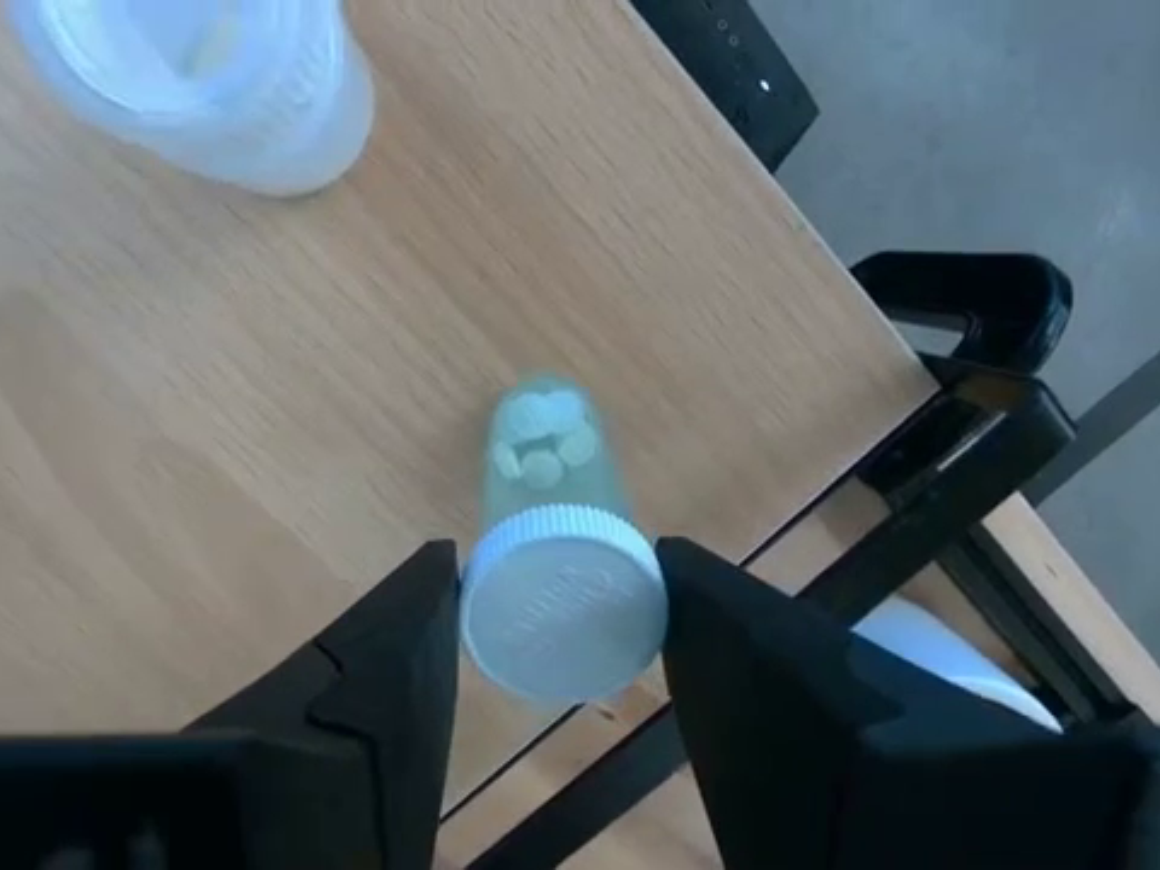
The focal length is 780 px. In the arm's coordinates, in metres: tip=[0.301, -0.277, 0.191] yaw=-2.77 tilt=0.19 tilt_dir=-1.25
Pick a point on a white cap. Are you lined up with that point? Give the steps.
White cap: at (549, 569)
Where the gripper would land: (568, 567)
Error right in the picture: about -0.004 m
Error up in the picture: about 0.005 m
Picture right, in the arm's axes = (cos(yaw), sin(yaw)) = (cos(-2.77), sin(-2.77)) = (-0.932, -0.363)
Picture up, in the arm's axes = (-sin(yaw), cos(yaw)) = (0.363, -0.932)
Move = error right * picture right + error up * picture up = -0.004 * (-0.932, -0.363) + 0.005 * (0.363, -0.932) = (0.006, -0.003) m
Target = tip + move = (0.301, -0.277) + (0.006, -0.003) = (0.307, -0.280) m
Distance to move = sqrt(0.006^2 + (-0.003)^2) = 0.007 m
Lined up (within 0.02 m)? 0.007 < 0.02, so yes
